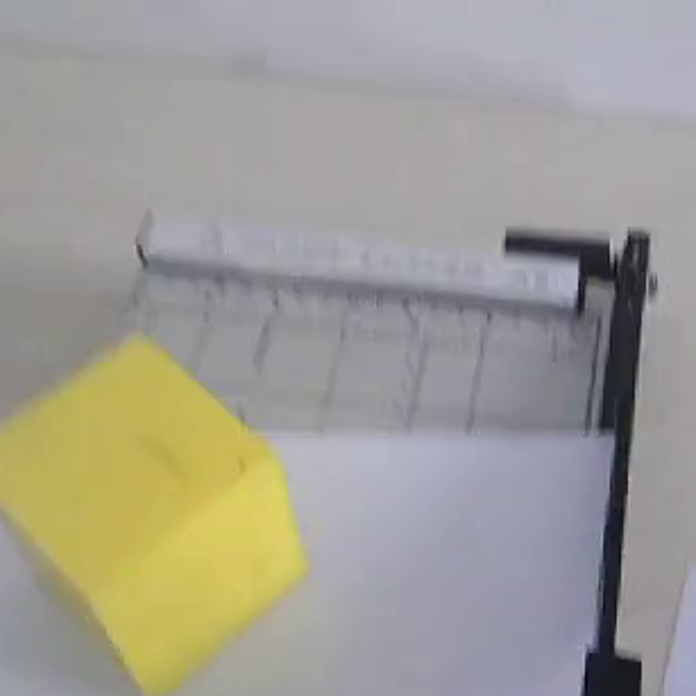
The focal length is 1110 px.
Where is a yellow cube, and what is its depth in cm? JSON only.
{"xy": [134, 486], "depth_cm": 30.5}
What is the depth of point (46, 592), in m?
0.354
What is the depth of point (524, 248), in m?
0.450
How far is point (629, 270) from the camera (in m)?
0.419
